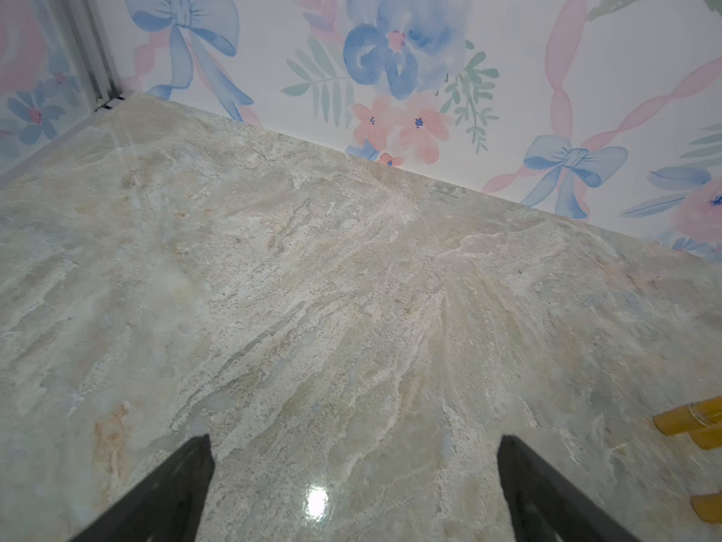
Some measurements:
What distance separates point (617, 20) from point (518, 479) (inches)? That's roughly 19.0 inches.
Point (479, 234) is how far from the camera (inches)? 16.4 inches or so.
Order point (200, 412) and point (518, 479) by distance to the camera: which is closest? Pretty sure it's point (518, 479).
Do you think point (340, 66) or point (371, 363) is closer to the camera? It looks like point (371, 363) is nearer.
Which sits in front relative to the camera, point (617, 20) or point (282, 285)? point (282, 285)
